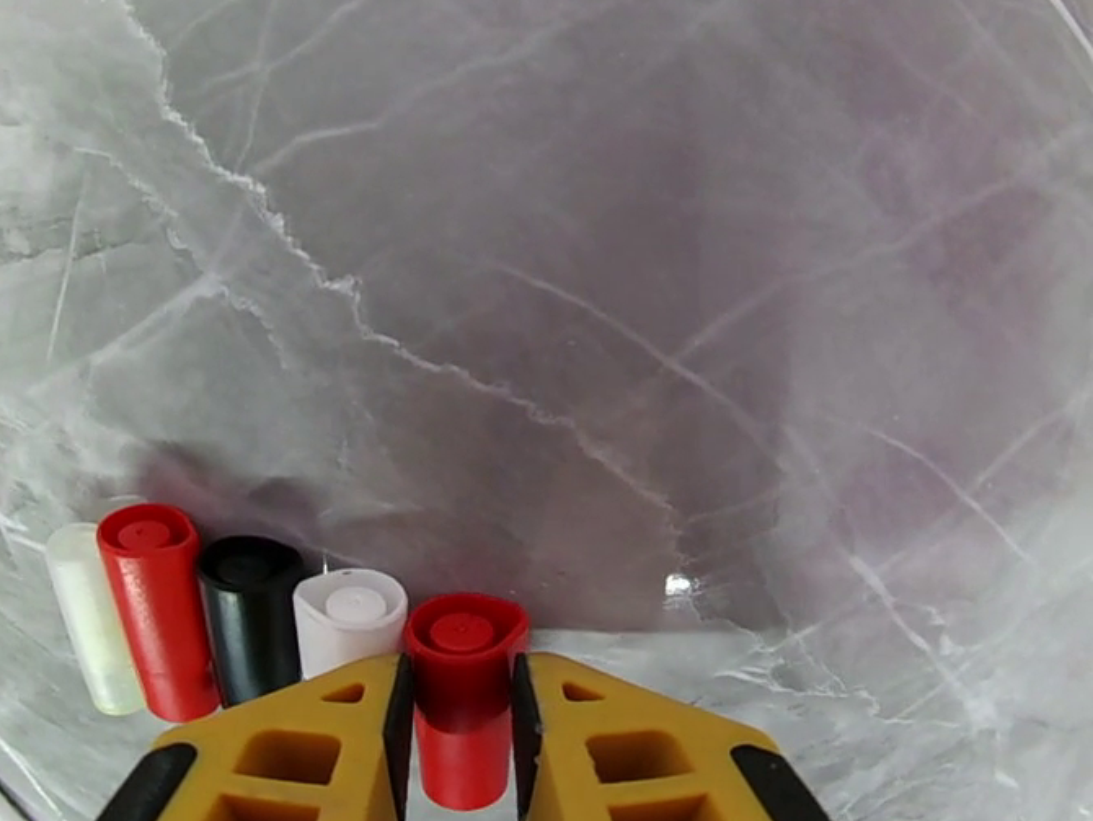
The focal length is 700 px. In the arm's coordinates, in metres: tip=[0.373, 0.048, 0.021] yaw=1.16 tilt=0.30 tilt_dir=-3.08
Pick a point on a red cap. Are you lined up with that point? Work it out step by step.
Red cap: pixel (462, 655)
Where the gripper would land: (474, 679)
Error right in the picture ≈ -0.001 m
Error up in the picture ≈ 0.008 m
Picture right, in the arm's axes = (cos(yaw), sin(yaw)) = (cos(1.16), sin(1.16)) = (0.399, 0.917)
Picture up, in the arm's axes = (-sin(yaw), cos(yaw)) = (-0.917, 0.399)
Move = error right * picture right + error up * picture up = -0.001 * (0.399, 0.917) + 0.008 * (-0.917, 0.399) = (-0.008, 0.002) m
Goal = tip + move = (0.373, 0.048) + (-0.008, 0.002) = (0.365, 0.050) m
Length of the move = sqrt((-0.008)^2 + 0.002^2) = 0.008 m
Lined up (within 0.02 m)? 0.008 < 0.02, so yes
